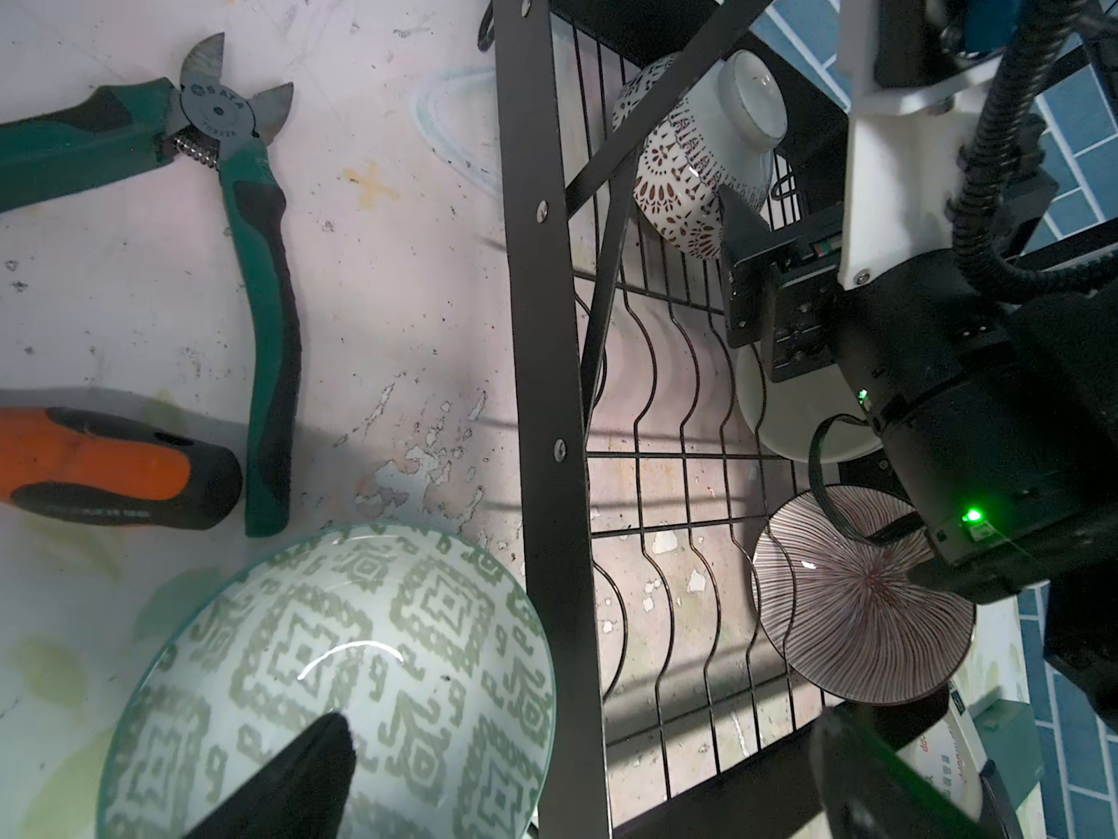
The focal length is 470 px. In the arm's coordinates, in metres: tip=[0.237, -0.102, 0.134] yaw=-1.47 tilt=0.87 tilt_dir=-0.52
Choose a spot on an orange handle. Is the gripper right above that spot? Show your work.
Orange handle: pixel (69, 466)
Spot straight below the gripper: (408, 651)
Gap right in the image ~ -0.100 m
Gap up in the image ~ 0.057 m
Image right, in the arm's axes = (cos(yaw), sin(yaw)) = (cos(-1.47), sin(-1.47)) = (0.101, -0.995)
Image up, in the arm's axes = (-sin(yaw), cos(yaw)) = (0.995, 0.101)
Move = gap right * image right + gap up * image up = -0.100 * (0.101, -0.995) + 0.057 * (0.995, 0.101) = (0.047, 0.105) m
Goal = tip + move = (0.237, -0.102) + (0.047, 0.105) = (0.284, 0.003) m
Distance to move = sqrt(0.047**2 + 0.105**2) = 0.115 m
Lined up (within 0.02 m)? 0.115 >= 0.02, so no
